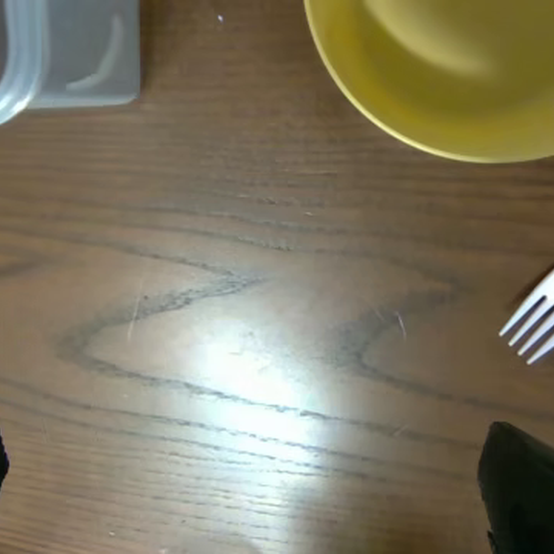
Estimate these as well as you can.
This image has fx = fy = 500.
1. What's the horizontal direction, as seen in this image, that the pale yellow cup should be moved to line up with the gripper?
left
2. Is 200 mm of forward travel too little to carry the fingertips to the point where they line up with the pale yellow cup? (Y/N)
N
